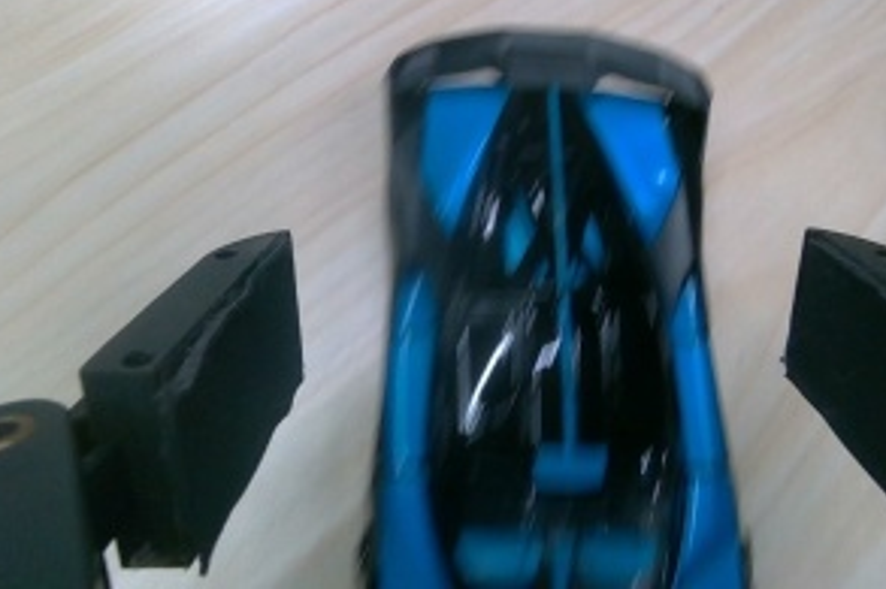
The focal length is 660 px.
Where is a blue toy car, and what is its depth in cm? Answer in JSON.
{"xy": [554, 484], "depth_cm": 11.0}
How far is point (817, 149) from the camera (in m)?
0.178
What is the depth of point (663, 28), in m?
0.191
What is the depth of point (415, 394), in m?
0.118
